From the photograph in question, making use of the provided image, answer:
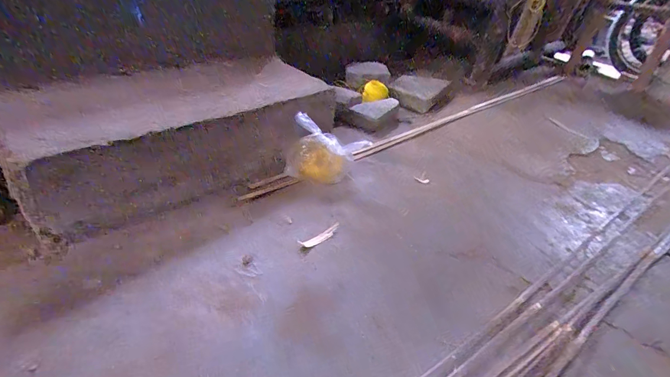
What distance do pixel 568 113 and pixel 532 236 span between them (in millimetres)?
930

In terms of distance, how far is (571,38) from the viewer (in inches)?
75.84

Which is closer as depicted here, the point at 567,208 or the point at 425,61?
the point at 567,208

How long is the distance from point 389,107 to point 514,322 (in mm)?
813

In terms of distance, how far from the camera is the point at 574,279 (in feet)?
2.313

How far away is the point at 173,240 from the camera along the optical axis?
718mm

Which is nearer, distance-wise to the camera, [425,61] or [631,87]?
[425,61]

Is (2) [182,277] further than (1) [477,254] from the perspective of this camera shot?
No

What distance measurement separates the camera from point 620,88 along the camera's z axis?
1750mm

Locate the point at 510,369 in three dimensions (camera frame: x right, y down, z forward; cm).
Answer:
(27.7, 28.5, 52.7)

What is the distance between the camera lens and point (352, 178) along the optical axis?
0.899 metres

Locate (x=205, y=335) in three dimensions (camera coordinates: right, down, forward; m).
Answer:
(-0.221, 0.252, 0.570)

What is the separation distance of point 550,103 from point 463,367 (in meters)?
1.418

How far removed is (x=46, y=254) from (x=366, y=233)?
63.9cm

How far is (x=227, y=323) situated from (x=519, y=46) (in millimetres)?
1453

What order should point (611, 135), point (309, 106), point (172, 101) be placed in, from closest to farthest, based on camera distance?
point (172, 101) → point (309, 106) → point (611, 135)

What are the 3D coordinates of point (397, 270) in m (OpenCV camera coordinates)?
(0.128, 0.168, 0.686)

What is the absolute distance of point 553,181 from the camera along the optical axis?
100.2 centimetres

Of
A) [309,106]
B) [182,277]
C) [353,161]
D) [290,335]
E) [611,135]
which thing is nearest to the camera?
[290,335]

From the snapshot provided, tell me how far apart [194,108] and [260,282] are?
0.466 metres

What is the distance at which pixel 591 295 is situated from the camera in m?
0.676

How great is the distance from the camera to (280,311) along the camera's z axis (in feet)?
2.020

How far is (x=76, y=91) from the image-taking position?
527mm
